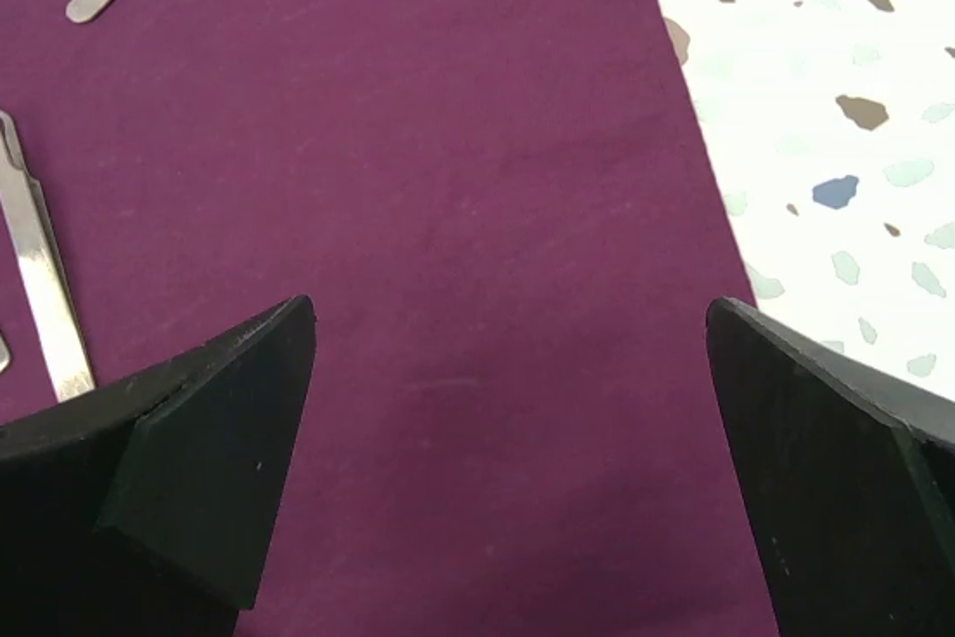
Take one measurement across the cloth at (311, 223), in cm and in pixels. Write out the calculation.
Real size ≈ 20.8 cm
Opposite edges: (54, 223), (725, 223)
Size in pixels = 725 - 54 = 671 px
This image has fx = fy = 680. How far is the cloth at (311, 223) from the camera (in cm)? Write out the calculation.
Distance = focal length * real size / size in pixels = 680 * 20.8 / 671 = 21.1 cm
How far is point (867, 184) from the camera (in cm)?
23.6
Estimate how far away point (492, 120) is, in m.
0.231
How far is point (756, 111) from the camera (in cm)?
24.5
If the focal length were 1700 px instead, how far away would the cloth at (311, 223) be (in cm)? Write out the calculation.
Distance = focal length * real size / size in pixels = 1700 * 20.8 / 671 = 52.7 cm
